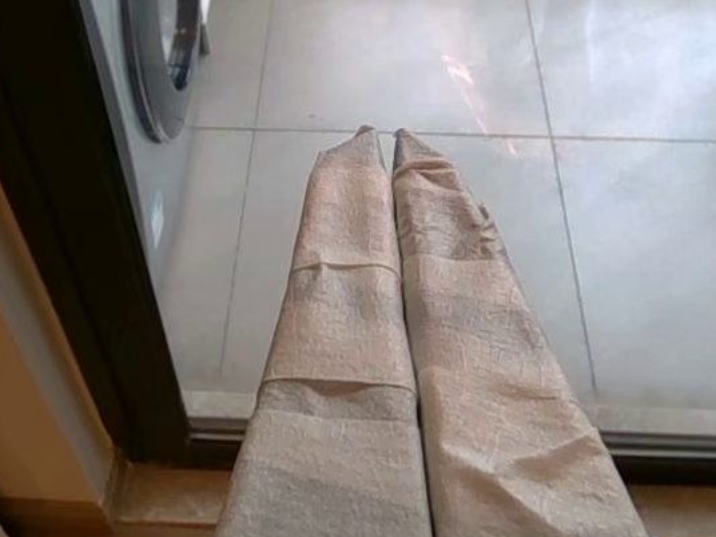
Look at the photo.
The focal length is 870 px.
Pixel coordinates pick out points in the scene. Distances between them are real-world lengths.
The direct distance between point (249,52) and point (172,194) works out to 0.49 m.
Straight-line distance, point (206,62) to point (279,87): 0.17 m.
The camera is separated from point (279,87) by 1.77 m.
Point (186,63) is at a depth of 1.40 m.
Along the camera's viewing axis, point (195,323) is 1.45 m out.
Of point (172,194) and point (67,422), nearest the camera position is point (67,422).
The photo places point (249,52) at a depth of 1.83 m.
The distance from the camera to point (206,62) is 1.81 m.
